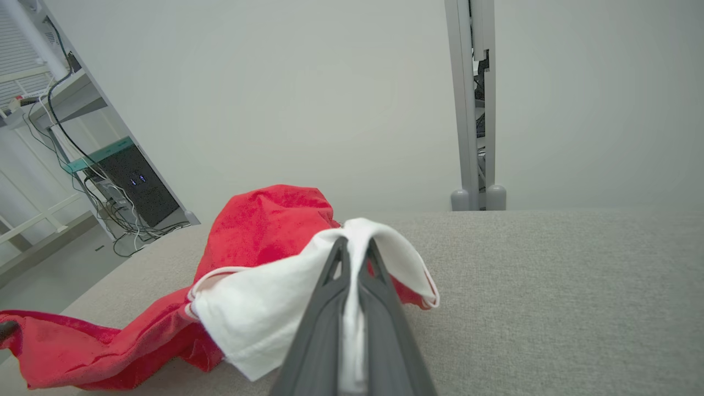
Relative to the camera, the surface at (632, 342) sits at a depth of 0.174 m.
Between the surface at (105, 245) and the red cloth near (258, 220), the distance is 1.417 m.
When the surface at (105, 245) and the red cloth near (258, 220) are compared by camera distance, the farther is the surface at (105, 245).
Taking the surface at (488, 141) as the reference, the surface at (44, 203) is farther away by 0.596 m.
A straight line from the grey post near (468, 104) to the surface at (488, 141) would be 0.083 m long.
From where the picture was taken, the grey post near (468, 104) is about 0.489 m away.
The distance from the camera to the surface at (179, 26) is 0.607 m.
